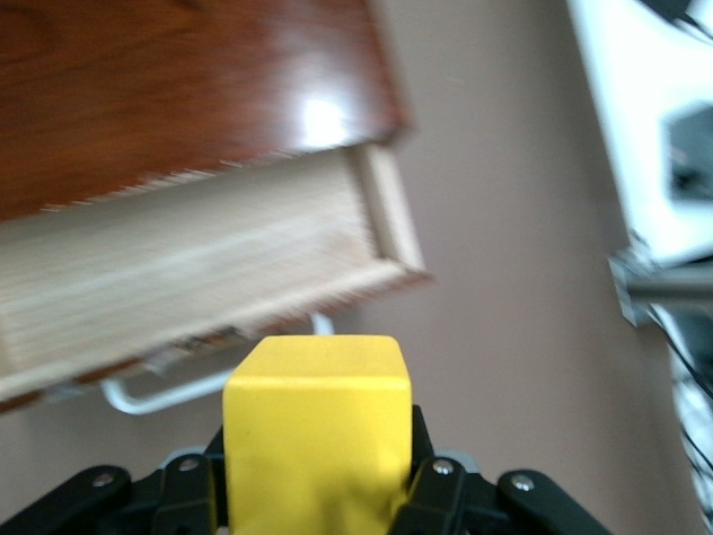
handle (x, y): <167, 398>
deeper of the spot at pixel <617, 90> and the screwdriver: Not found
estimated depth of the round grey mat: Not in frame
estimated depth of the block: 4.5 in
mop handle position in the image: No mop handle in view
